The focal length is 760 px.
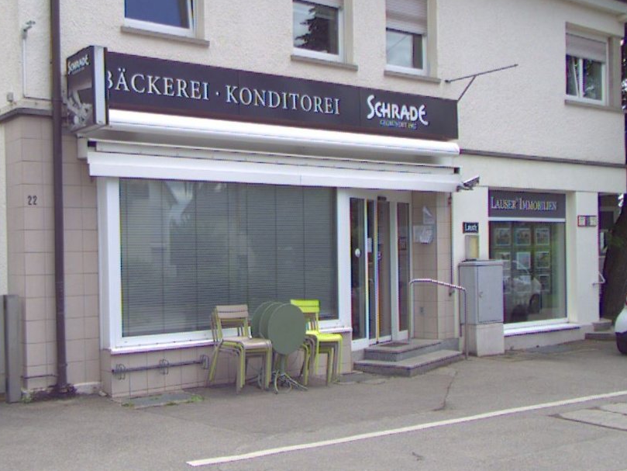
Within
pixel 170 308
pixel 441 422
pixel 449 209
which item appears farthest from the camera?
pixel 449 209

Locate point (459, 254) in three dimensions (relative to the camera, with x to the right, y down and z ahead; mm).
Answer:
(2311, 316, 13269)

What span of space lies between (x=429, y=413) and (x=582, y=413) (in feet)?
5.01

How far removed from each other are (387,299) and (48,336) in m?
6.08

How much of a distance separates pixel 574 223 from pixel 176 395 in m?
10.2

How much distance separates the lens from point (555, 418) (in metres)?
8.02

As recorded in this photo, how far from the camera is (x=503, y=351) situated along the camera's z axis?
42.1 ft

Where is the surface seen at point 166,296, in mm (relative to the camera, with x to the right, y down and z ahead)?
(-1809, 716, 9301)

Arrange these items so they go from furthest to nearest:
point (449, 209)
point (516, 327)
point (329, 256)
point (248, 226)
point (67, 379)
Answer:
1. point (516, 327)
2. point (449, 209)
3. point (329, 256)
4. point (248, 226)
5. point (67, 379)

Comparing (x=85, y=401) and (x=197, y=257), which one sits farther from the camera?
(x=197, y=257)

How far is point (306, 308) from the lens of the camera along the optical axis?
10.4 meters

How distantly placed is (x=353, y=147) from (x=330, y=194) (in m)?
0.99

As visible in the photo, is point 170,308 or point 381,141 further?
point 381,141

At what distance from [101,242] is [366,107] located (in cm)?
478

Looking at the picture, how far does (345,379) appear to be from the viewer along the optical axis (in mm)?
9906

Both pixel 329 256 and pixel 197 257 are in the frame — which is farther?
pixel 329 256

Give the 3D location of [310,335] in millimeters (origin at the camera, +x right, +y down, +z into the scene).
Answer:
(-61, 1196, 9707)

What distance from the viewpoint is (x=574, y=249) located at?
1603 centimetres

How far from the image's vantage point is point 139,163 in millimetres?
8777

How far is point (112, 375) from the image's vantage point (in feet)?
28.1

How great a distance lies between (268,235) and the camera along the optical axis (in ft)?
34.2

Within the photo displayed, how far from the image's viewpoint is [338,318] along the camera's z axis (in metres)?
11.2

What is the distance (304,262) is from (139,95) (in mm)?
3288
